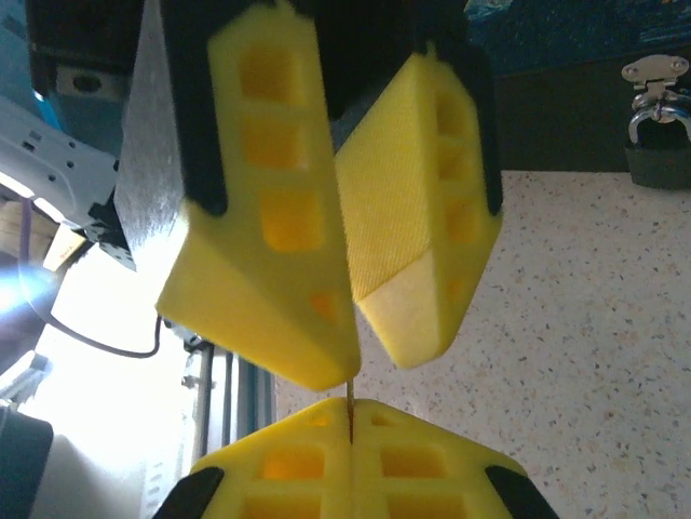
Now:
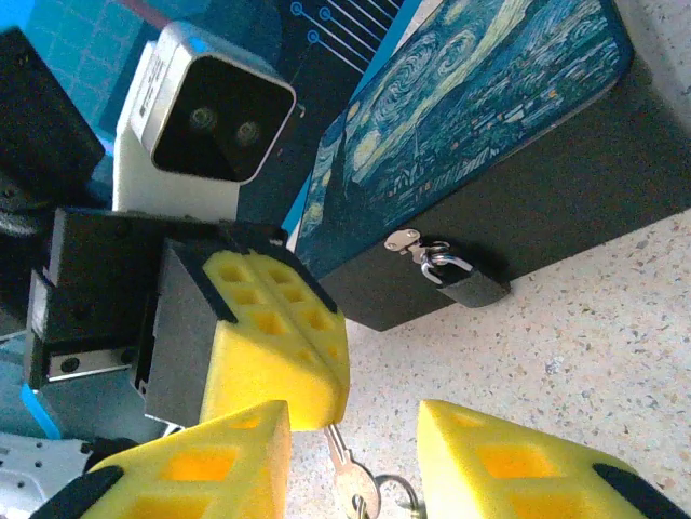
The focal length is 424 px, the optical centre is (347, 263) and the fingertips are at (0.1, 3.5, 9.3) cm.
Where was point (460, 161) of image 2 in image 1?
out of view
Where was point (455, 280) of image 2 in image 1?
[662, 146]
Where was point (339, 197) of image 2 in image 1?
out of view
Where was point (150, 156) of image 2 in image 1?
out of view
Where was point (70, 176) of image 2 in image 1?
out of view
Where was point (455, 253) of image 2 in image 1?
[689, 111]
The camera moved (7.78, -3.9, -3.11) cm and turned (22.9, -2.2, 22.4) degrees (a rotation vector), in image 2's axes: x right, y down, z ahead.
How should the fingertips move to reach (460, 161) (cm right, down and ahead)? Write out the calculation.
Same point in image 1: out of view, so can't triangulate
Estimated depth ≈ 19.6 cm
Right of the camera = (x − centre x) × depth / focal length = (460 − 347) × 19.6 / 424 = 5.2 cm
Down from the camera = (y − centre y) × depth / focal length = (161 − 263) × 19.6 / 424 = -4.7 cm
Offset = (right, down, depth) − fingertips = (5.2, -4.7, 19.6) − (0.1, 3.5, 9.3) = (5.1, -8.2, 10.3) cm
If I closed now, would that point be between the fingertips? no
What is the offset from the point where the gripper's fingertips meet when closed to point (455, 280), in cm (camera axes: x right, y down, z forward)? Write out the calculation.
Same point in image 1: (662, 146)
Lens distortion: small
Without the rotation = (662, 146) rotated by (-22.9, 2.2, -22.4) degrees = (627, 206)
Disparity in x = 627 − 455 = 172 px
Pixels from centre = 627 − 347 = 280 px
Depth = (focal length × move right − pixels from centre × move ahead) / disparity = (424 × 7.78 − 280 × (-3.11)) / 172 = (3298.72 − (-870.8)) / 172 = 4169.52 / 172 = 24.2 cm
Right of the camera = (x − centre x) × depth / focal length = (455 − 347) × 24.2 / 424 = 6.2 cm
Down from the camera = (y − centre y) × depth / focal length = (280 − 263) × 24.2 / 424 = 1.0 cm
Offset = (right, down, depth) − fingertips = (6.2, 1.0, 24.2) − (0.1, 3.5, 9.3) = (6.1, -2.5, 14.9) cm
If I closed now, would that point be between the fingertips? no
